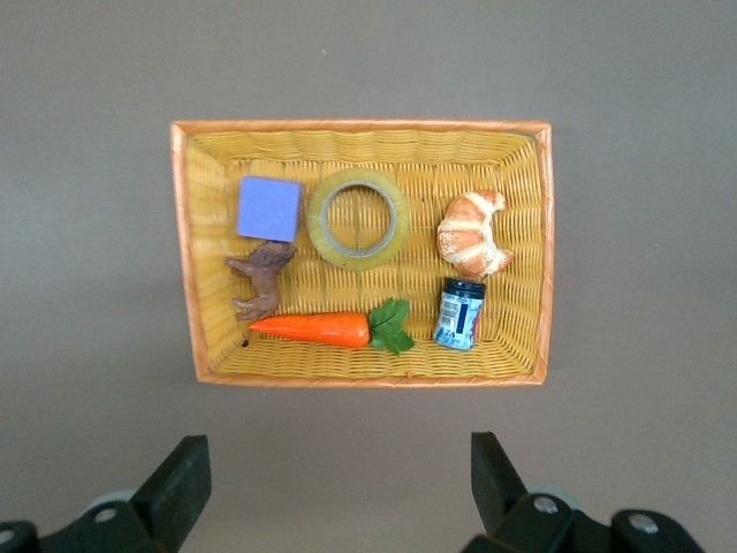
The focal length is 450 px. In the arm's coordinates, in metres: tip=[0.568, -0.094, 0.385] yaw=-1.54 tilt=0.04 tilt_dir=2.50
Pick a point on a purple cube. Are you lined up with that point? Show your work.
Purple cube: at (270, 201)
Where the gripper would land: (366, 282)
Error right in the image ≈ -0.097 m
Error up in the image ≈ 0.096 m
Image right, in the arm's axes = (cos(yaw), sin(yaw)) = (cos(-1.54), sin(-1.54)) = (0.031, -1.000)
Image up, in the arm's axes = (-sin(yaw), cos(yaw)) = (1.000, 0.031)
Move = error right * image right + error up * image up = -0.097 * (0.031, -1.000) + 0.096 * (1.000, 0.031) = (0.093, 0.100) m
Target = tip + move = (0.568, -0.094) + (0.093, 0.100) = (0.661, 0.006) m
Length of the move = sqrt(0.093^2 + 0.100^2) = 0.137 m
Lined up (within 0.02 m)? 0.137 >= 0.02, so no
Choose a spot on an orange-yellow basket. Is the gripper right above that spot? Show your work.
Orange-yellow basket: at (435, 160)
Where the gripper would land: (366, 282)
Error right in the image ≈ 0.081 m
Error up in the image ≈ 0.142 m
Image right, in the arm's axes = (cos(yaw), sin(yaw)) = (cos(-1.54), sin(-1.54)) = (0.031, -1.000)
Image up, in the arm's axes = (-sin(yaw), cos(yaw)) = (1.000, 0.031)
Move = error right * image right + error up * image up = 0.081 * (0.031, -1.000) + 0.142 * (1.000, 0.031) = (0.145, -0.077) m
Target = tip + move = (0.568, -0.094) + (0.145, -0.077) = (0.713, -0.171) m
Length of the move = sqrt(0.145^2 + (-0.077)^2) = 0.164 m
Lined up (within 0.02 m)? 0.164 >= 0.02, so no
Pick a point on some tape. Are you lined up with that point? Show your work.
Tape: at (354, 259)
Where the gripper would land: (366, 282)
Error right in the image ≈ -0.012 m
Error up in the image ≈ 0.032 m
Image right, in the arm's axes = (cos(yaw), sin(yaw)) = (cos(-1.54), sin(-1.54)) = (0.031, -1.000)
Image up, in the arm's axes = (-sin(yaw), cos(yaw)) = (1.000, 0.031)
Move = error right * image right + error up * image up = -0.012 * (0.031, -1.000) + 0.032 * (1.000, 0.031) = (0.032, 0.013) m
Target = tip + move = (0.568, -0.094) + (0.032, 0.013) = (0.600, -0.081) m
Length of the move = sqrt(0.032^2 + 0.013^2) = 0.035 m
Lined up (within 0.02 m)? 0.035 >= 0.02, so no
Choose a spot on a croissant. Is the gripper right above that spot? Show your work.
Croissant: at (466, 247)
Where the gripper would land: (366, 282)
Error right in the image ≈ 0.111 m
Error up in the image ≈ 0.045 m
Image right, in the arm's axes = (cos(yaw), sin(yaw)) = (cos(-1.54), sin(-1.54)) = (0.031, -1.000)
Image up, in the arm's axes = (-sin(yaw), cos(yaw)) = (1.000, 0.031)
Move = error right * image right + error up * image up = 0.111 * (0.031, -1.000) + 0.045 * (1.000, 0.031) = (0.048, -0.110) m
Target = tip + move = (0.568, -0.094) + (0.048, -0.110) = (0.616, -0.204) m
Length of the move = sqrt(0.048^2 + (-0.110)^2) = 0.120 m
Lined up (within 0.02 m)? 0.120 >= 0.02, so no
